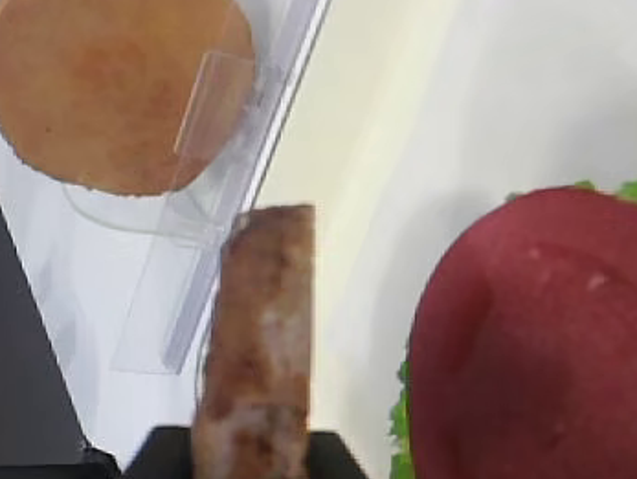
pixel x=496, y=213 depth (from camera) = 179 mm
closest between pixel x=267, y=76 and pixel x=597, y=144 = pixel x=597, y=144
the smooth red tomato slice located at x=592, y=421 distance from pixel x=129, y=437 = 293 mm
